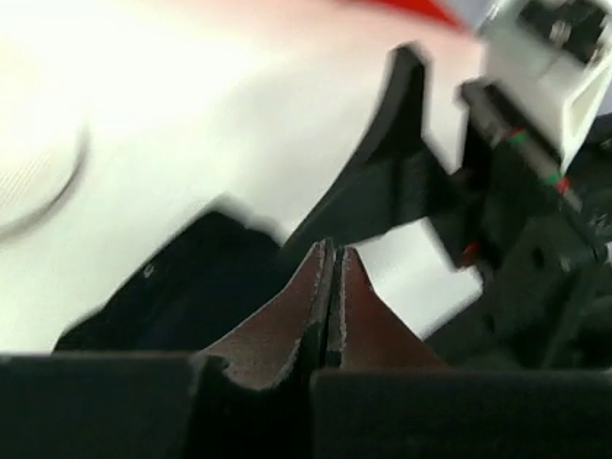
depth reading for the surface at <34, 114> (cm)	39.6
camera range to the surface at <509, 43> (cm)	17.9
depth at the surface at <415, 249> (cm)	49.8
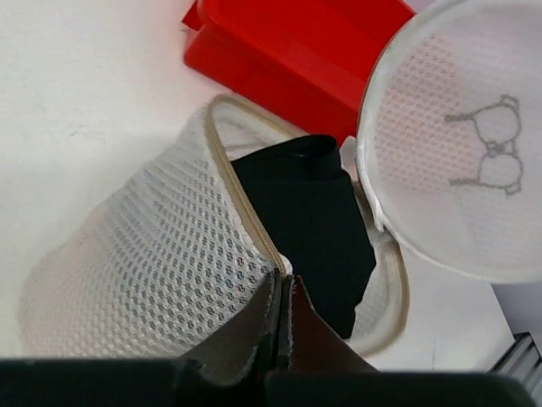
depth reading for the surface at <478, 342> (cm)	59.6
camera range to the surface at <448, 278> (cm)	60.7
depth at the surface at <22, 157> (cm)	32.2
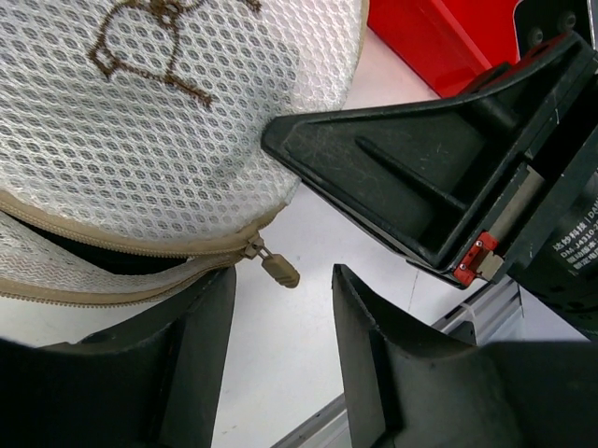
depth reading for the surface at <286, 31> (cm)	13.2
camera range to the surface at <492, 103> (cm)	13.5
depth at the surface at <155, 98> (cm)	11.8
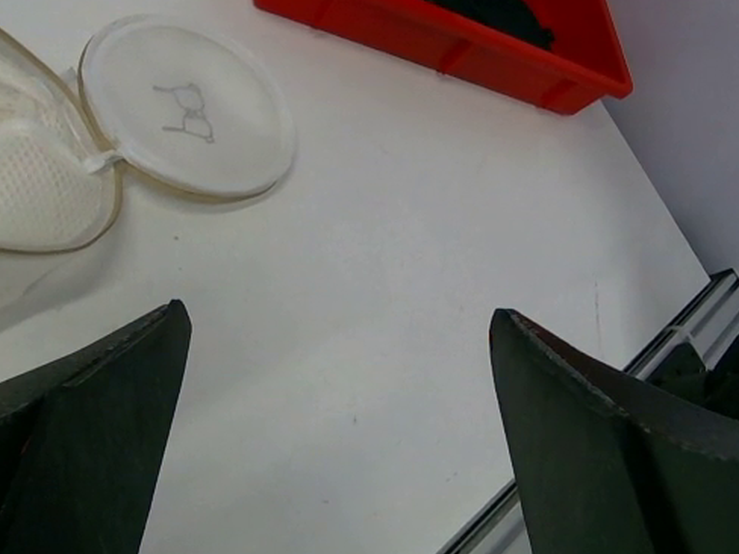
depth reading for the surface at <480, 82> (cm)	62.7
camera range to the surface at <396, 244> (cm)	50.3
depth at the surface at <414, 448> (cm)	44.9
